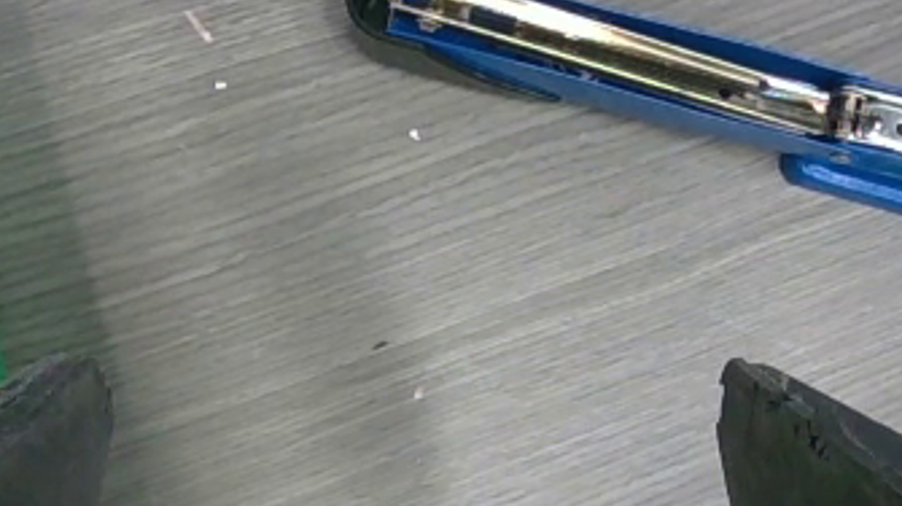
(1) is the blue stapler located at <852, 135> on the gripper's right side
Yes or no?
Solution: Yes
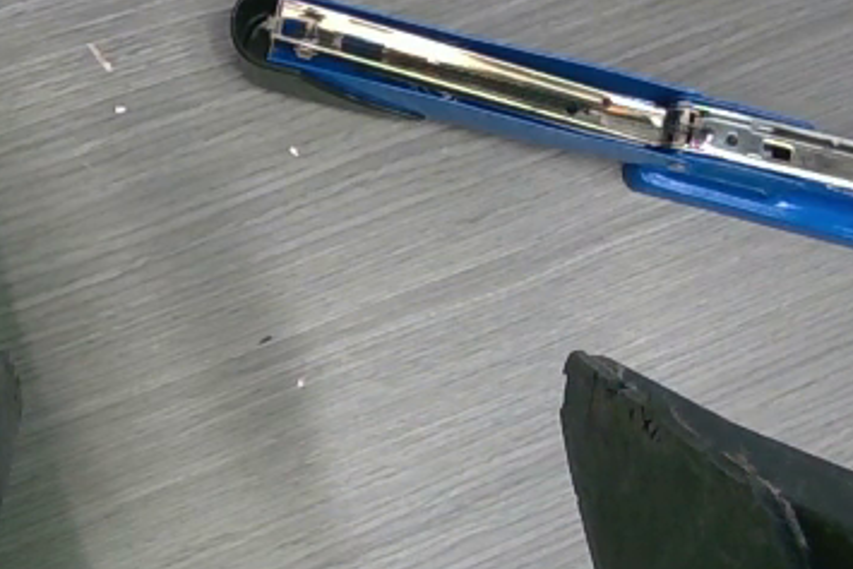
(2) is the blue stapler located at <750, 164> on the gripper's right side
Yes or no?
Solution: Yes
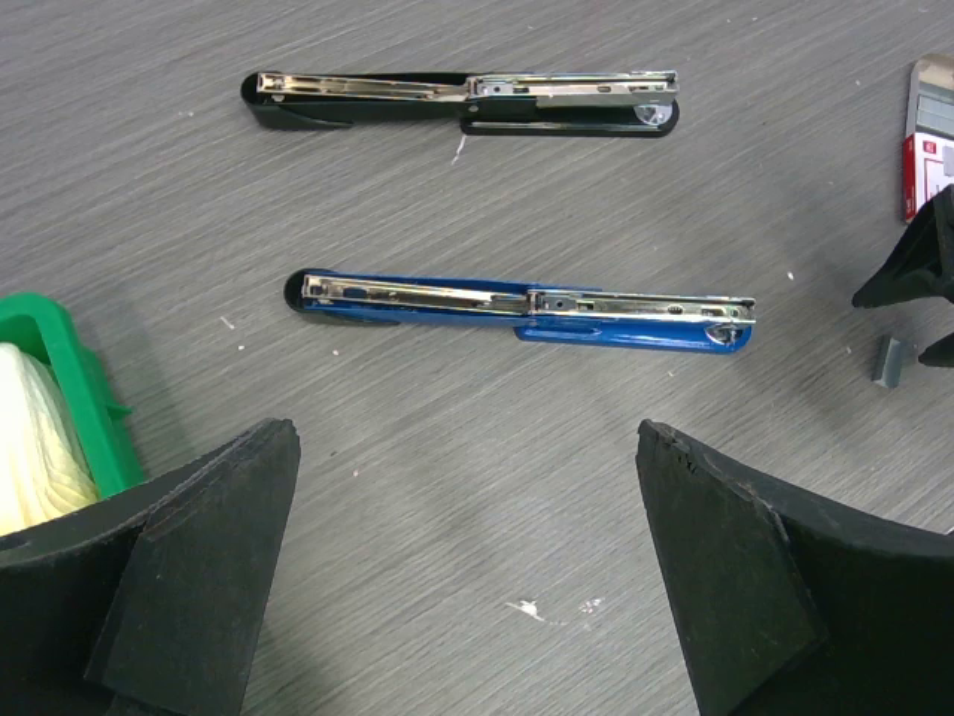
(3) is the stapler located at <628, 103> on the gripper's right side
Yes or no?
Solution: Yes
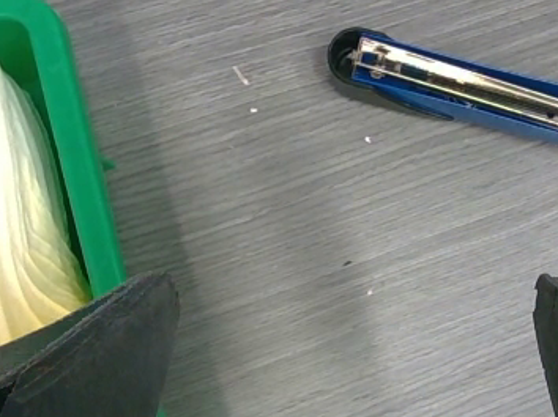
(4) is the green basket located at <10, 25> on the gripper's right side
Yes or no?
Solution: No
